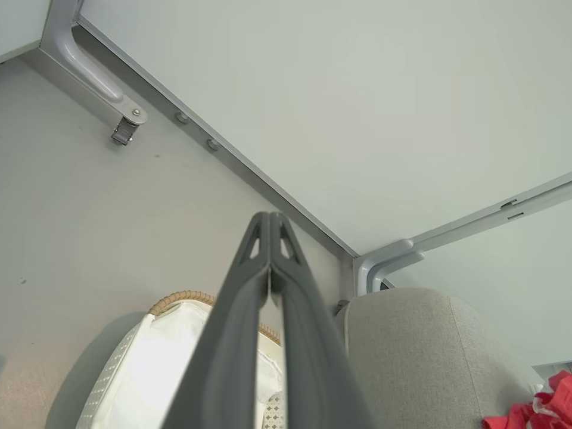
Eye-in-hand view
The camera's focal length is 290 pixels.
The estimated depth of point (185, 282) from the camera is 21.2 inches.
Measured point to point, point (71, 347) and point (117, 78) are 21.9 inches apart.
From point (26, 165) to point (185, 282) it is 12.8 inches.
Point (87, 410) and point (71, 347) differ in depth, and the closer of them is point (87, 410).
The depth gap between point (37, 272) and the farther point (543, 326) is 27.0 inches.
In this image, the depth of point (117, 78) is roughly 24.2 inches.
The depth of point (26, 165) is 16.4 inches.
